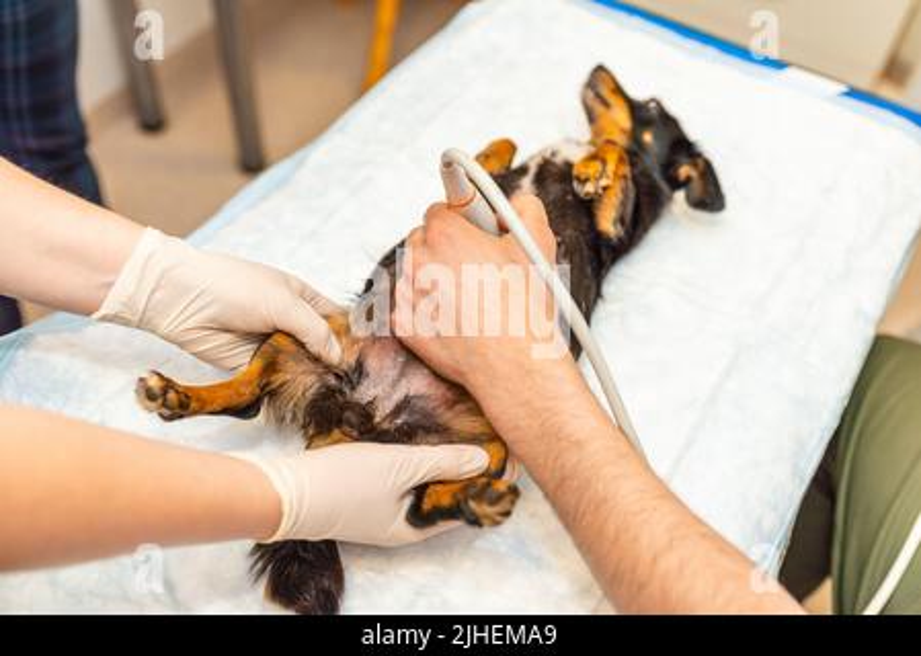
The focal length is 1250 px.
Measured from the camera, the white latex glove at (362, 488) is 934mm away.
Comparing the surface at (573, 23) with the black and tan dog at (401, 382), the object at greater depth is the surface at (573, 23).
Judging by eye, the surface at (257, 296) is 1014mm from the camera.
The estimated depth of the surface at (60, 3) from the camera is 1209mm.
The surface at (548, 64) is at a depth of 1393mm.
